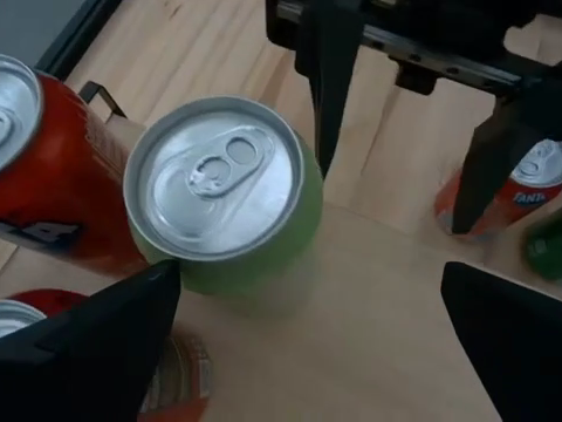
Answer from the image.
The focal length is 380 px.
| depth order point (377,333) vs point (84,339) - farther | point (377,333) |
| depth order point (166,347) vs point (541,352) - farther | point (166,347) |
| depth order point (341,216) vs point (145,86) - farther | point (145,86) |
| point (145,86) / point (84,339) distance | 441 millimetres |
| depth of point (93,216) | 158 millimetres |
